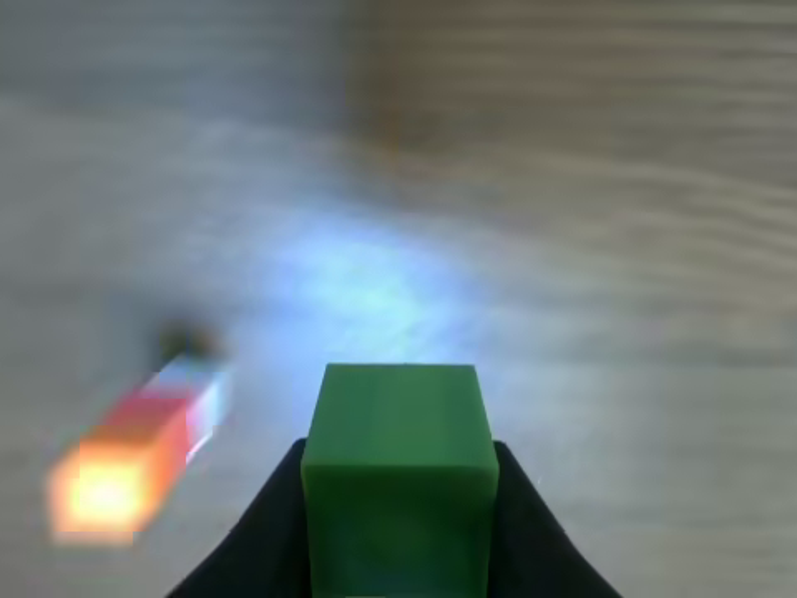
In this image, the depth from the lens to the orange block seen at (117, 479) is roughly 0.173 metres.
